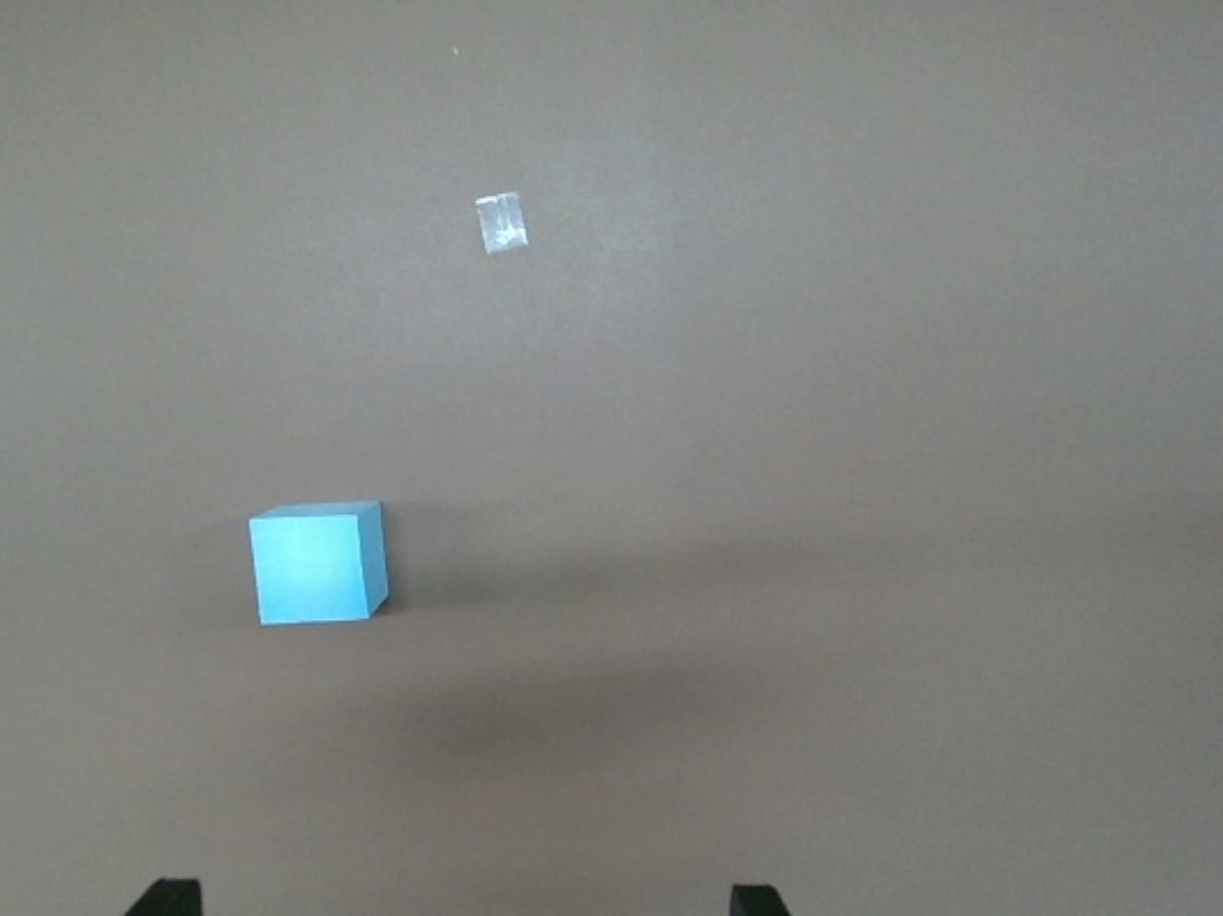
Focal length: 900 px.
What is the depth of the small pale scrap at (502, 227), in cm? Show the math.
True size ≈ 3.1 cm
Endpoints: (496, 195), (508, 251)
Size in pixels = √((508 - 496)² + (251 - 195)²) = 57 px
Distance = focal length × true size / size in pixels = 900 × 3.1 / 57 = 48.9 cm
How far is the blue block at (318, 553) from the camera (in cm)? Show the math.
True size ≈ 6.5 cm
Endpoints: (315, 503), (323, 621)
Size in pixels = √((323 - 315)² + (621 - 503)²) = 118 px
Distance = focal length × true size / size in pixels = 900 × 6.5 / 118 = 49.6 cm
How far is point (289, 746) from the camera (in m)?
0.572
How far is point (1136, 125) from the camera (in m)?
0.481
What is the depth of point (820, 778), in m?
0.565
